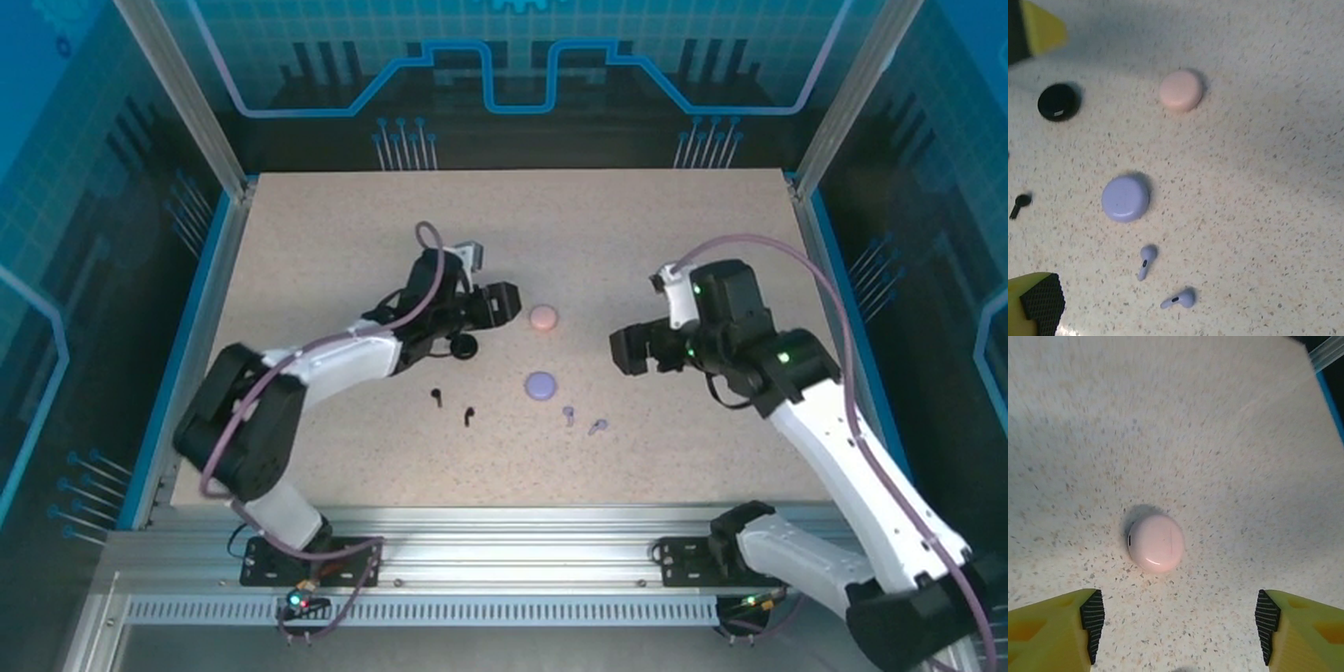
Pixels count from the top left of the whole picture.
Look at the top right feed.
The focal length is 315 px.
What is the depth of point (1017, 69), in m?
0.41
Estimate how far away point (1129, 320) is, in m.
0.30
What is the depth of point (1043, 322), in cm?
8.4
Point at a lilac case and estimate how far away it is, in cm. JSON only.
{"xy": [1126, 198], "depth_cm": 31.8}
